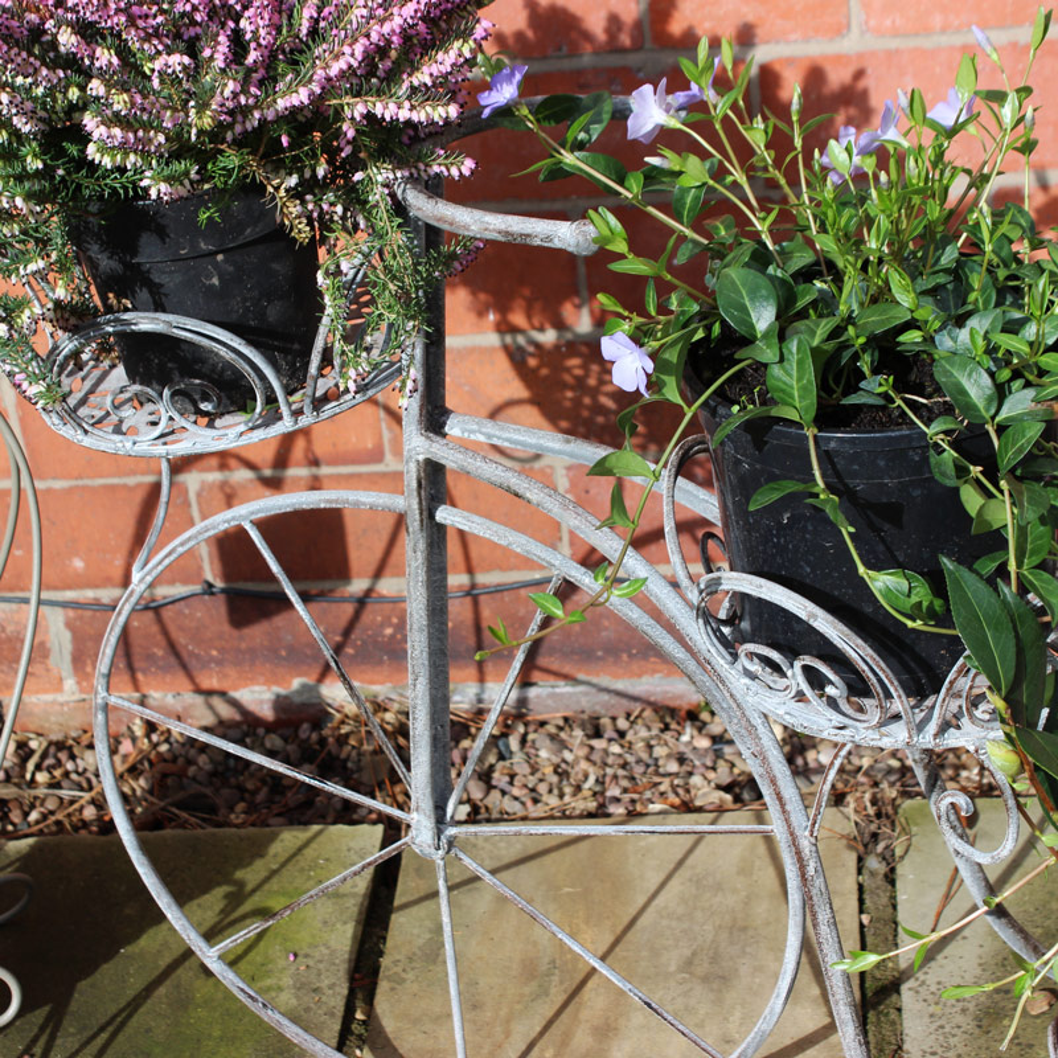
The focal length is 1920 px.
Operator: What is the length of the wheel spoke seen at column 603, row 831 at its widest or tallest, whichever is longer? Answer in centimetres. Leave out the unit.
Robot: 19.2
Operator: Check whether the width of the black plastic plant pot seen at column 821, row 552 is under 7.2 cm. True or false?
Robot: False.
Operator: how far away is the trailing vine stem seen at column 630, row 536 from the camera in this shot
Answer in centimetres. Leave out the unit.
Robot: 87.6
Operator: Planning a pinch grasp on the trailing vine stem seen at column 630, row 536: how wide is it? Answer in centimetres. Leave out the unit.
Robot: 0.3
